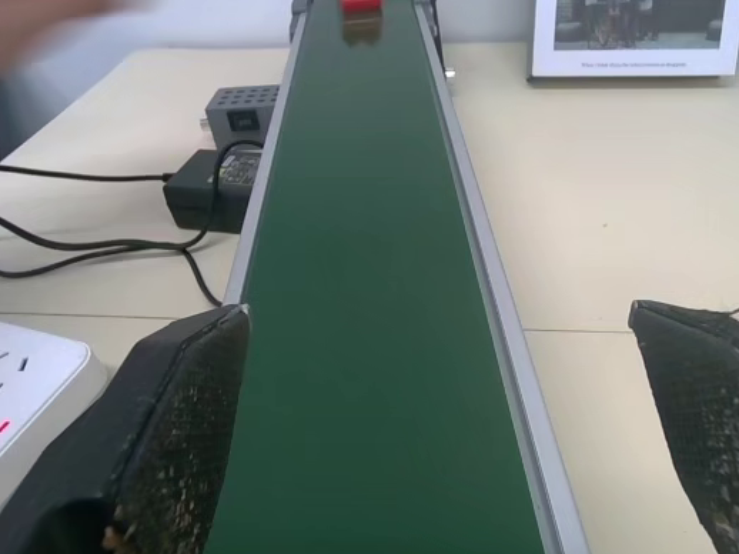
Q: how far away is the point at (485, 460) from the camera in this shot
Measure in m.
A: 0.147 m
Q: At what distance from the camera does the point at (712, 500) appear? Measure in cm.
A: 7.6 cm
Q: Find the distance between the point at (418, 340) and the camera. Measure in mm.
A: 182 mm
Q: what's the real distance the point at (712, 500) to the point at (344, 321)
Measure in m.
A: 0.131 m
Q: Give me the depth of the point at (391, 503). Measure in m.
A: 0.142 m
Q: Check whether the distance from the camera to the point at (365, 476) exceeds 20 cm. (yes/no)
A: no
